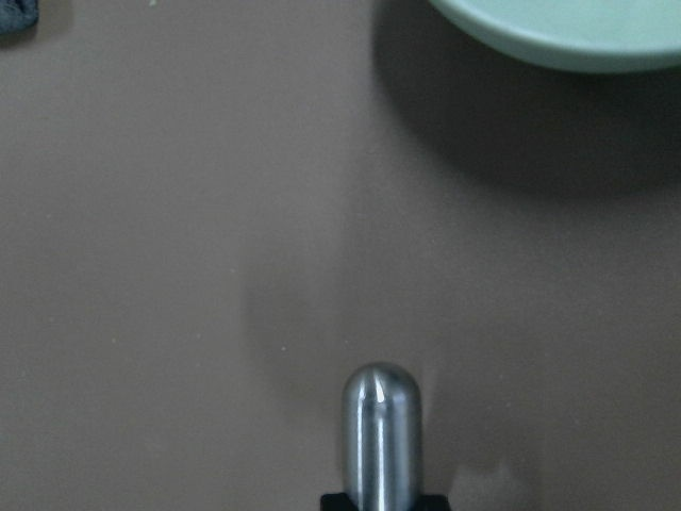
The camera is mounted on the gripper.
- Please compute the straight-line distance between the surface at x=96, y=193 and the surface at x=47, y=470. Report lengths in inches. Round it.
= 5
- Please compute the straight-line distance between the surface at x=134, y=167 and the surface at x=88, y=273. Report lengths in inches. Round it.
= 2
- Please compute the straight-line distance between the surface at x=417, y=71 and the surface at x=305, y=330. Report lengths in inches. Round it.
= 4
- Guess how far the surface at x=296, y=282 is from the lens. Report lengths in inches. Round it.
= 7
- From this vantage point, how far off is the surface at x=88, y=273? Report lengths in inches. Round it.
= 8
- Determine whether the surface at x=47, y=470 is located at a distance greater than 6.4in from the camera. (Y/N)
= Y
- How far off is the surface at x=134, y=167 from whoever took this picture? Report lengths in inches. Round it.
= 8
